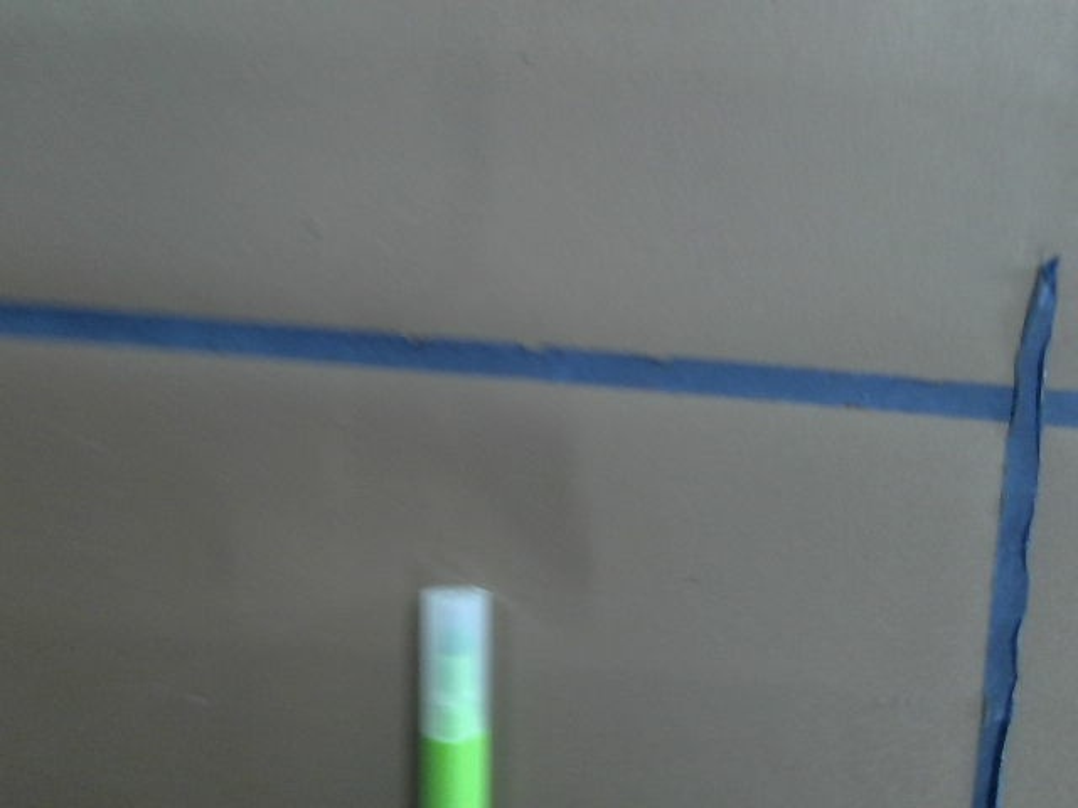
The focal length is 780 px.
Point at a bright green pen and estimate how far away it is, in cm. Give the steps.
Position in the image: (457, 726)
Endpoints: (416, 696), (492, 696)
Span in pixels = 492 − 416 = 76 px
True span ≈ 2.0 cm
Distance from the camera = focal length × true span / span in pixels = 780 × 2.0 / 76 = 20.5 cm
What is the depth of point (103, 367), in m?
0.208
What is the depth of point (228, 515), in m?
0.208
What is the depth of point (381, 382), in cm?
20.8
